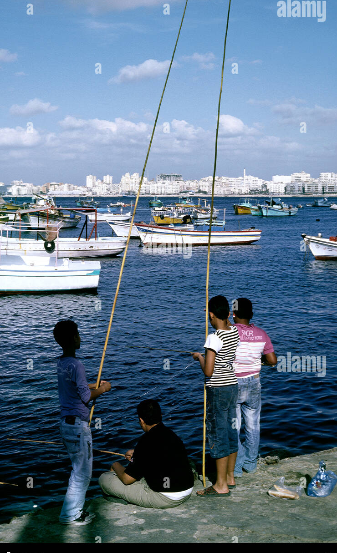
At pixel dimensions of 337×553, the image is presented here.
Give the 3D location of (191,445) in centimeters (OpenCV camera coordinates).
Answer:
(41, 295, 846)

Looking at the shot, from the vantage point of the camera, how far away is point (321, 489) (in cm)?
505

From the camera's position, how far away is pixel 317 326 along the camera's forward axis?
1767 cm

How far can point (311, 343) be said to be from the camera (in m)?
15.2

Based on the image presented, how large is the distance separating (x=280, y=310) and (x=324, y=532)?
16.6 meters

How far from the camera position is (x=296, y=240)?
58154 mm

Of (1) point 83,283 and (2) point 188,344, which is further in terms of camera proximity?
(1) point 83,283

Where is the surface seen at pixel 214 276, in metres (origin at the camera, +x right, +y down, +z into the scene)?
(2.95, 0.00, 31.01)

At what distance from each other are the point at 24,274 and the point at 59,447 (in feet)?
48.4

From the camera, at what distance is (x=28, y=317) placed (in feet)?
61.3

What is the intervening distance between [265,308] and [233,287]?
565cm

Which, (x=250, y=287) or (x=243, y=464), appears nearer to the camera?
(x=243, y=464)

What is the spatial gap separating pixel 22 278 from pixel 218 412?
1859 centimetres

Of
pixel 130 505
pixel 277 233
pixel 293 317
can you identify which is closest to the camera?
pixel 130 505

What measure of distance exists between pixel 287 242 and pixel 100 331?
42081 millimetres

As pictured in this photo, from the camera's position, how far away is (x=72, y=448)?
4.80m

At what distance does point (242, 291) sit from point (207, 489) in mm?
20779

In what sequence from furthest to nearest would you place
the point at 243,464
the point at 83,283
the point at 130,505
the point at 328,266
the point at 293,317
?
the point at 328,266
the point at 83,283
the point at 293,317
the point at 243,464
the point at 130,505

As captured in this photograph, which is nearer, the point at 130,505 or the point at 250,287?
the point at 130,505

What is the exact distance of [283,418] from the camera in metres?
9.74

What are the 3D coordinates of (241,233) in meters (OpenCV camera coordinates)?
(7.55, -4.45, 49.88)

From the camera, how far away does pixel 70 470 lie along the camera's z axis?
7.65 m

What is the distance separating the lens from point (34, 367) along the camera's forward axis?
518 inches
